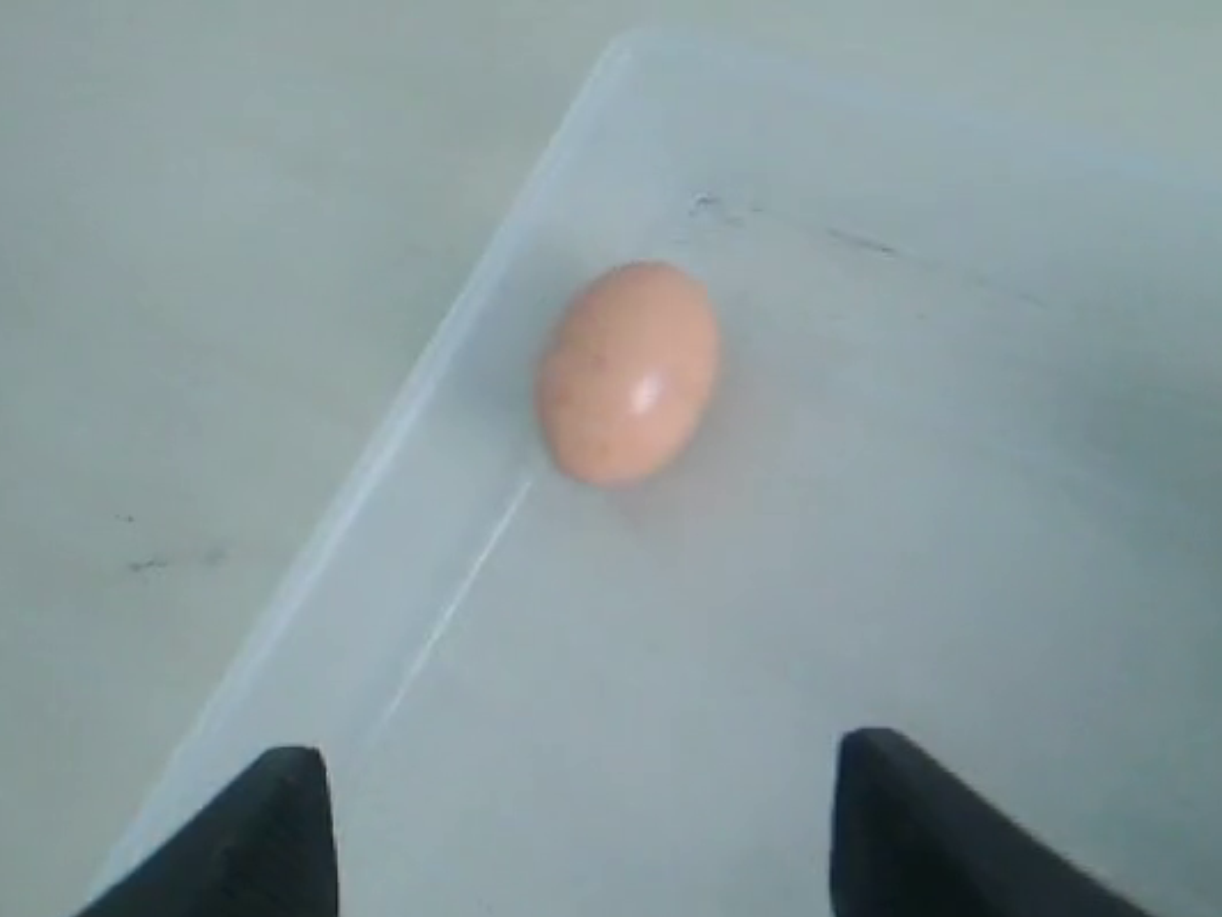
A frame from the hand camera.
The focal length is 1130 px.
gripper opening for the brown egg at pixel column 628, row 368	4 centimetres.
